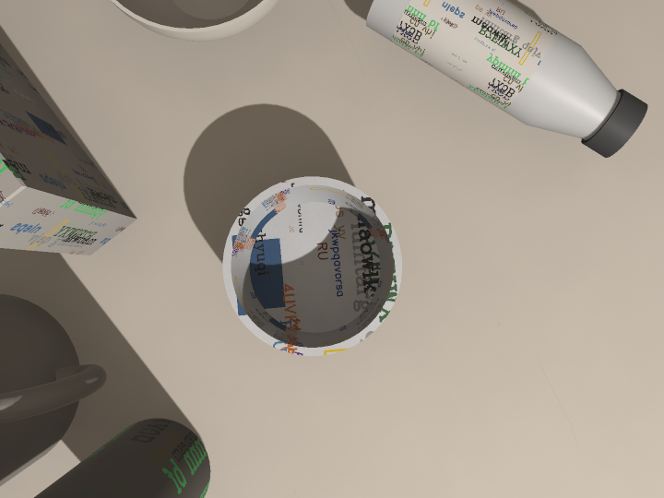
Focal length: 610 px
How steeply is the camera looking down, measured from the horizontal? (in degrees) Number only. 88
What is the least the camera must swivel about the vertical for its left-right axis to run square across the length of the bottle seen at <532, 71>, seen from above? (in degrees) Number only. 63
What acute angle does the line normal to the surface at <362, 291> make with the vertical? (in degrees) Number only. 0
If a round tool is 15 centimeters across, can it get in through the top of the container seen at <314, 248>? No.
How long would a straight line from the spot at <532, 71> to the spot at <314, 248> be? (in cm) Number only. 13
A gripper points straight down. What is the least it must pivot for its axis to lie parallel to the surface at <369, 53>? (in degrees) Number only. 90
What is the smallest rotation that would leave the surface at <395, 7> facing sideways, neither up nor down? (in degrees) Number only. 47
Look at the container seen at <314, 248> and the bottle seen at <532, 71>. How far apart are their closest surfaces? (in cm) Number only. 7
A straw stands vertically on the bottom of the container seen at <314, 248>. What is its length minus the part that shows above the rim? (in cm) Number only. 4
